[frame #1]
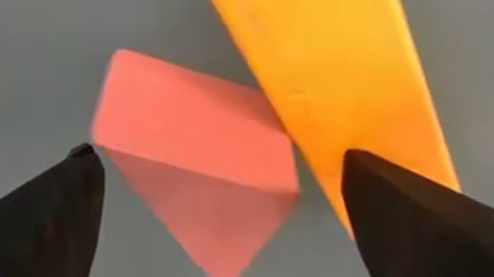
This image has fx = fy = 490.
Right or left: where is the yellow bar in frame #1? right
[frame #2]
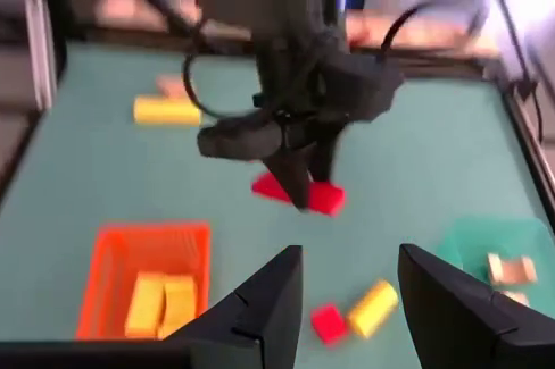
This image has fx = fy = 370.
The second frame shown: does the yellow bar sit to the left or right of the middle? left
